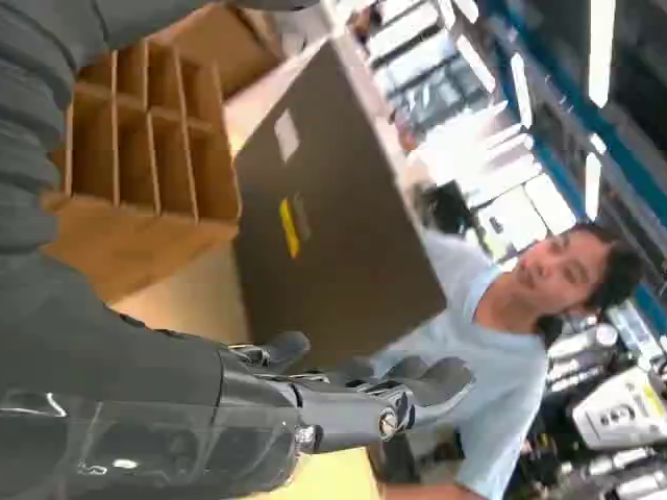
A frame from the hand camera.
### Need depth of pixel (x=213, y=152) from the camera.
0.357 meters

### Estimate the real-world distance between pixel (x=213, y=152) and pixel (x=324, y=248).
0.148 meters

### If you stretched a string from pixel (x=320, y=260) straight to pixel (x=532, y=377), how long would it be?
0.696 meters

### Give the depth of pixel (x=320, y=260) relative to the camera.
0.455 meters

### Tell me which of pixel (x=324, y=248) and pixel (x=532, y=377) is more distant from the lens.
Pixel (x=532, y=377)

